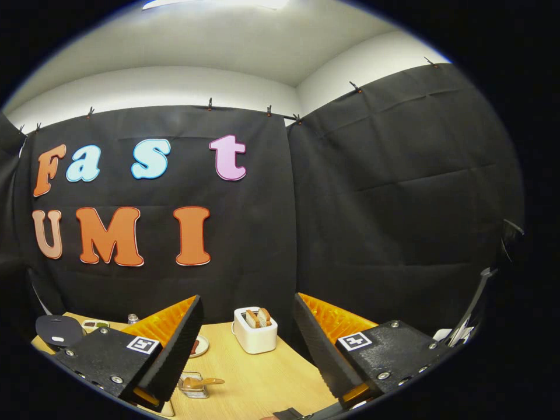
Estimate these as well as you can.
estimated depth of the point at 185,210: 74.6 centimetres
estimated depth of the point at 207,200: 80.9 centimetres
estimated depth of the point at 223,214: 84.1 centimetres
estimated depth of the point at 264,255: 92.3 centimetres
estimated depth of the point at 229,147: 89.0 centimetres
estimated depth of the point at 378,266: 66.7 centimetres
